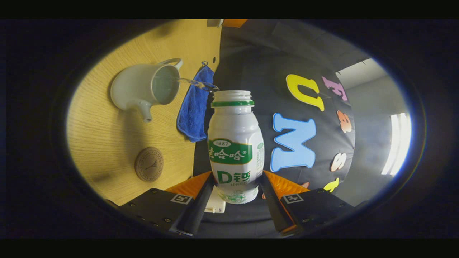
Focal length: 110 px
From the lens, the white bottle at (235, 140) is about 8.8 cm away.
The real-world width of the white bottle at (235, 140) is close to 5.3 cm.
